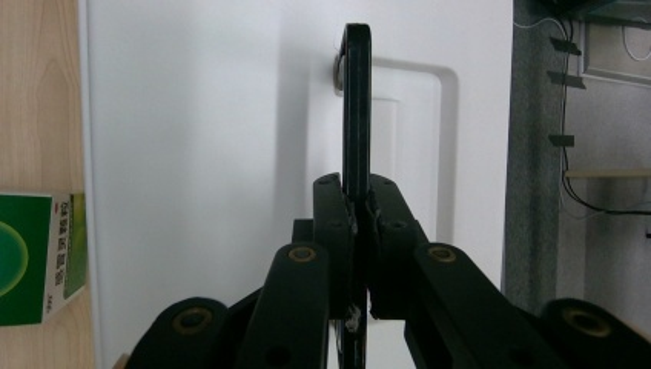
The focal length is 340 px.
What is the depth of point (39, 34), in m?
0.278
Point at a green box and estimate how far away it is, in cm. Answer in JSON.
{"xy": [43, 251], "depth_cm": 22.0}
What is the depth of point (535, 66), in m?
1.273
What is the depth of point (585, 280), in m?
1.392
